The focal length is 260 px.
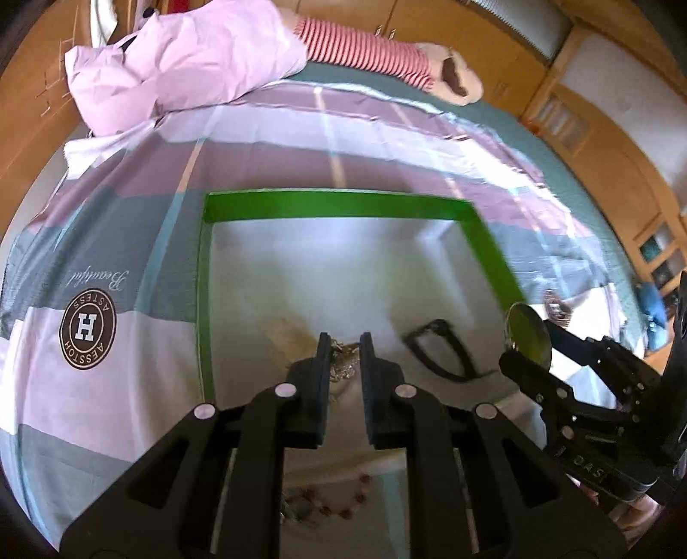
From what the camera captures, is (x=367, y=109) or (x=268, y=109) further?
(x=367, y=109)

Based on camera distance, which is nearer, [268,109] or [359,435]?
[359,435]

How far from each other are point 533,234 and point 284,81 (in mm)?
621

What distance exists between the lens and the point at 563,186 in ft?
2.35

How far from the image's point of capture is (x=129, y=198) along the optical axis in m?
0.23

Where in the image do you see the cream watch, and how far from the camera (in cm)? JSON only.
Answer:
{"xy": [345, 361], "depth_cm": 13.8}

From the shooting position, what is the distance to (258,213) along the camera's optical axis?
214 mm

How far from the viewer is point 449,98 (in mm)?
742

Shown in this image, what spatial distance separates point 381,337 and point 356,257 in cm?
8.7

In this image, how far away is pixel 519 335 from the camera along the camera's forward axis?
15.1cm

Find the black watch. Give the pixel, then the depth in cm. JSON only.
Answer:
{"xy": [446, 351], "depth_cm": 24.1}

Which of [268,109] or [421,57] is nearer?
[268,109]

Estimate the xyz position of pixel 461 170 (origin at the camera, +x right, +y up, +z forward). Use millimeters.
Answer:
(233, 203, 457)

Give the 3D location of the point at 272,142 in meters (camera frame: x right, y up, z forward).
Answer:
(-0.107, 0.197, 0.353)

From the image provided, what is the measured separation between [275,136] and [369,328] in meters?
0.32

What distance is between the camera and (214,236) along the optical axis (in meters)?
0.21

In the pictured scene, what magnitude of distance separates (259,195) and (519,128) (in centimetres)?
146.1

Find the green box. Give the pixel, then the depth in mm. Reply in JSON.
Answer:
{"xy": [335, 205], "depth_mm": 230}

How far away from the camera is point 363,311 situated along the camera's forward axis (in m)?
0.24

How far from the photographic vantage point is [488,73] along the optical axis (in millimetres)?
936
